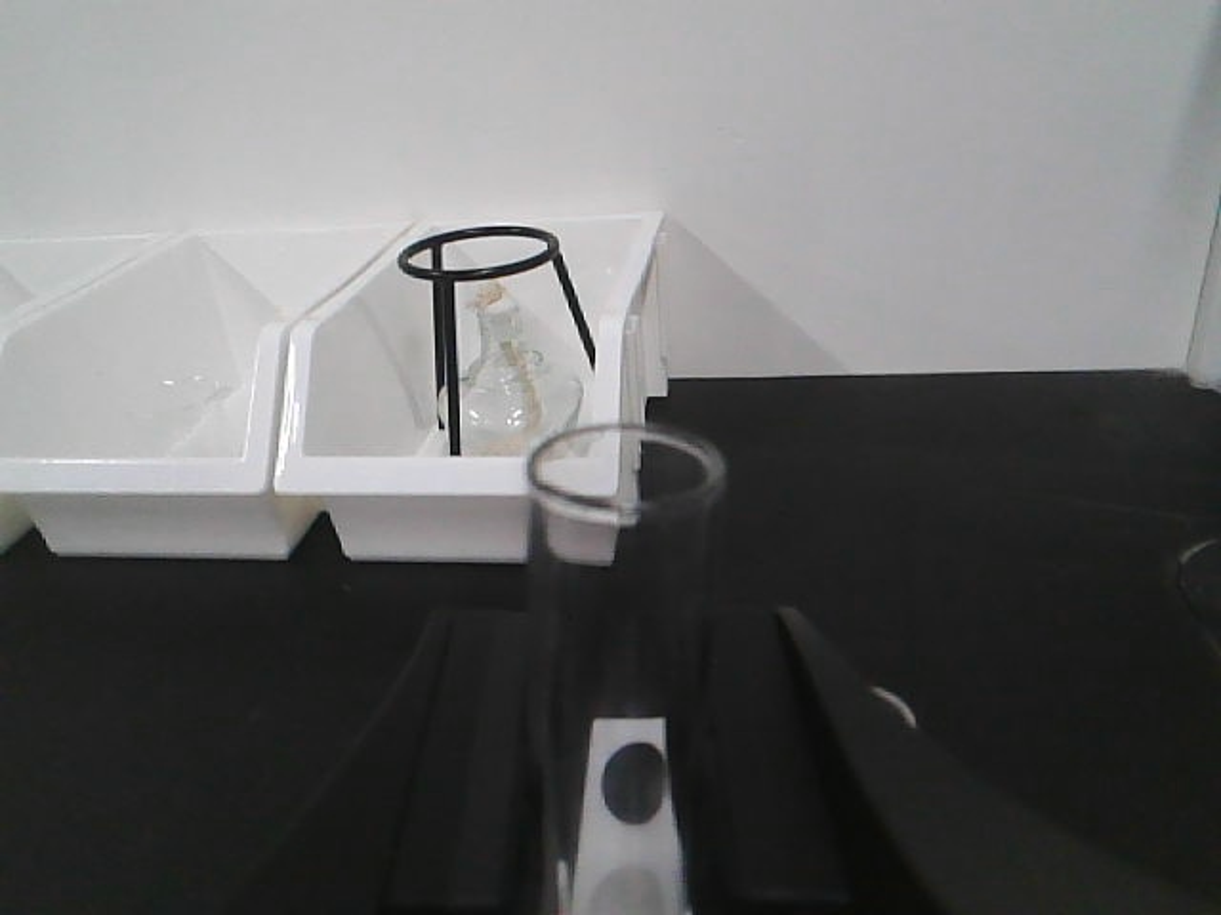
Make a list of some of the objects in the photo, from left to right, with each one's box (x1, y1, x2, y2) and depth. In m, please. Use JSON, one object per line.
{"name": "white plastic bin", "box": [0, 225, 404, 559], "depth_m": 0.545}
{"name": "white plastic bin", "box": [0, 234, 162, 553], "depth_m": 0.639}
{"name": "white plastic bin", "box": [275, 214, 666, 562], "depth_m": 0.482}
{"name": "black ring stand", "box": [397, 225, 595, 456], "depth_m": 0.448}
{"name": "clear glass flask", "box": [460, 280, 582, 456], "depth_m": 0.495}

